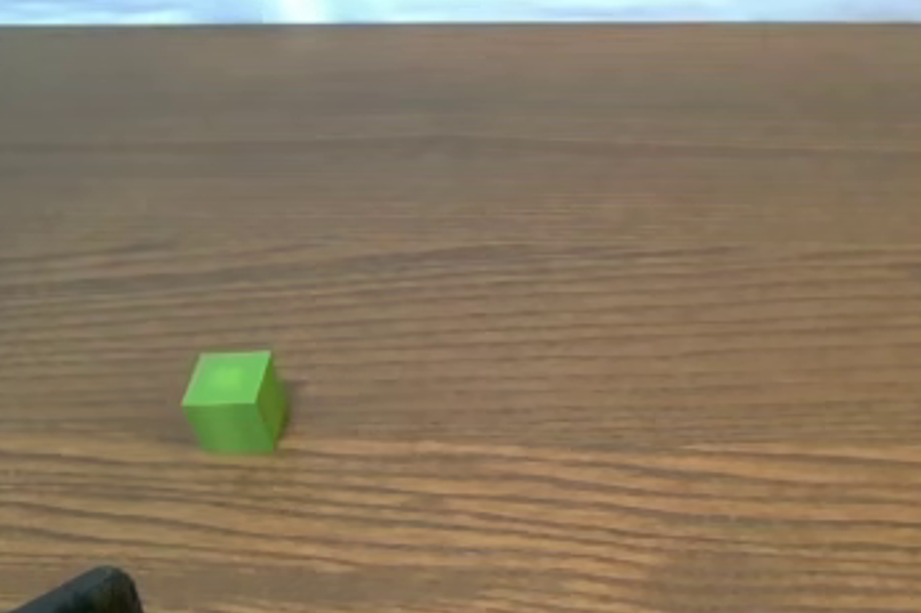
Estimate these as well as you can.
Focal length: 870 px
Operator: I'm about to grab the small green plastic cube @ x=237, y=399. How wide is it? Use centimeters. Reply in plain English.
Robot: A gripper closing on the small green plastic cube @ x=237, y=399 needs an opening of about 3.5 cm.
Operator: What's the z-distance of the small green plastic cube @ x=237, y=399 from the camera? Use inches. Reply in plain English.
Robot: The camera is separated from the small green plastic cube @ x=237, y=399 by 12.2 in.
